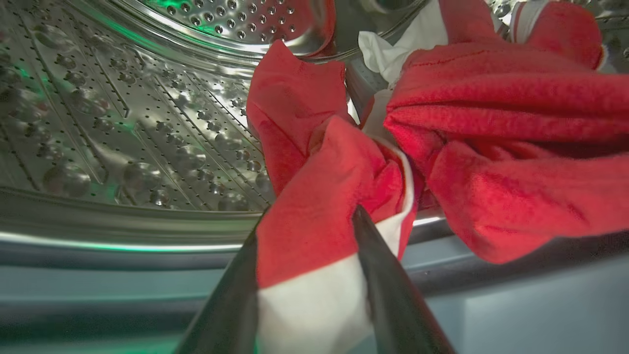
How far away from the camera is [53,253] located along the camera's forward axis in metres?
0.096

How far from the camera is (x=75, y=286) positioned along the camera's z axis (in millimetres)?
96

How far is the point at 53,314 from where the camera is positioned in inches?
3.50

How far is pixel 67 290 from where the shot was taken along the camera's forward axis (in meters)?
0.094
